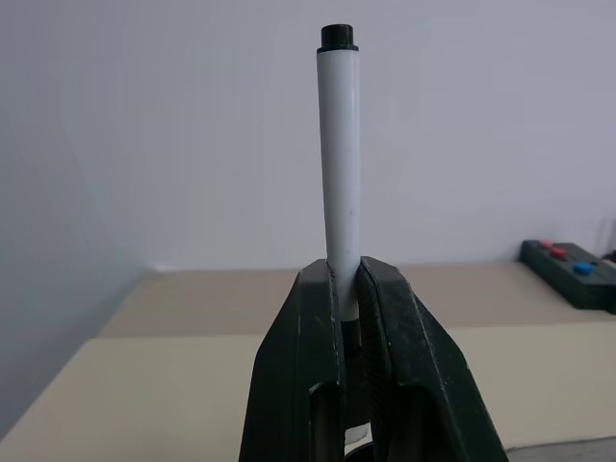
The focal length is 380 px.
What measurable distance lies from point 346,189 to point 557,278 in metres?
0.603

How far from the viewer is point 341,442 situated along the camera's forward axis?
0.202 feet

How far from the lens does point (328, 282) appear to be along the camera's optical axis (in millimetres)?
83

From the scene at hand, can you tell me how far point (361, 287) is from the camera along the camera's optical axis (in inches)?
3.48

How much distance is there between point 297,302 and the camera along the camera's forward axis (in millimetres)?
77

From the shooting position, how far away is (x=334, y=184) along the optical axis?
0.089 meters

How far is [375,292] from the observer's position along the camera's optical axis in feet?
0.255

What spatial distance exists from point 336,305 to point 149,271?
2.037 feet

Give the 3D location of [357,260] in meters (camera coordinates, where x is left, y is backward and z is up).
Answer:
(-0.011, -0.094, -0.007)

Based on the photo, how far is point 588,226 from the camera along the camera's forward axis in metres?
0.703

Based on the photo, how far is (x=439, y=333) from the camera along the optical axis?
67 mm

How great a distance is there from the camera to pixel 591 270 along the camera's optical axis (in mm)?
553

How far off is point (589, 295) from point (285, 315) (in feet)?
1.956

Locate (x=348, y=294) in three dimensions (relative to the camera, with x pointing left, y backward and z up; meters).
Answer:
(-0.009, -0.094, -0.015)

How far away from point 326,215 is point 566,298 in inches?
23.38

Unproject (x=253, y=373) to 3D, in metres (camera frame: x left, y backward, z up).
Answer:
(0.010, -0.063, -0.023)
